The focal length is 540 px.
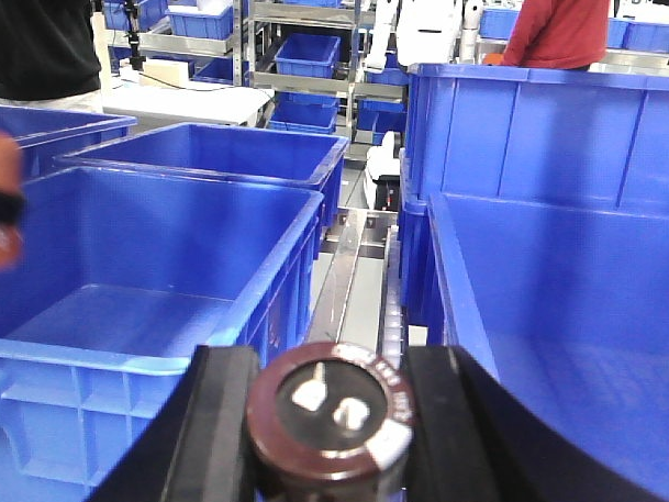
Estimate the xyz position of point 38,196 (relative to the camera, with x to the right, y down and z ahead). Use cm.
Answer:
(-32.5, -6.1, 59.8)

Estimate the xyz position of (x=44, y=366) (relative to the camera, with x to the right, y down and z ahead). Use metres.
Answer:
(-0.145, 0.058, 0.273)

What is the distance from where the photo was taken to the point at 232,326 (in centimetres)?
31.0

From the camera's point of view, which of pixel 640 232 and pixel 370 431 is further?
pixel 640 232

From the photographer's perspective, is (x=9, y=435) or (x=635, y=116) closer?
(x=9, y=435)

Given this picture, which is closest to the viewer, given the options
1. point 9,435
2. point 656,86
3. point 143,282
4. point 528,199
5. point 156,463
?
point 156,463

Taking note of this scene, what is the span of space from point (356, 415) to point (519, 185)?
22.54 inches

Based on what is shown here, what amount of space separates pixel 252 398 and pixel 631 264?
0.61 m

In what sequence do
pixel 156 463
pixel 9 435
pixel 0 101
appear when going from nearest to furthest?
pixel 156 463 → pixel 9 435 → pixel 0 101

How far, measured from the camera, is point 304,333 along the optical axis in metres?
0.62

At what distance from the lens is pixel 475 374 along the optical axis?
9.8 cm

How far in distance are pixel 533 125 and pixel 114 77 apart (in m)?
1.90

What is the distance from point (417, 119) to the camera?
662mm

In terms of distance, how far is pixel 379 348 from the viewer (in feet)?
2.23

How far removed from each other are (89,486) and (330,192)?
64.7 centimetres

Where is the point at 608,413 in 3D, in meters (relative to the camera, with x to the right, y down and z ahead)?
(0.264, 0.157, 0.537)

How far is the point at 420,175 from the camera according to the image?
26.30 inches

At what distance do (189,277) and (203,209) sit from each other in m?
0.10

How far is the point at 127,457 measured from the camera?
3.11 inches

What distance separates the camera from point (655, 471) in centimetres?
47.3

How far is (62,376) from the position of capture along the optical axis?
10.82 inches

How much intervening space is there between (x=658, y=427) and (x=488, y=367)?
0.35 m

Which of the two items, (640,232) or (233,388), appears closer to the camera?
(233,388)
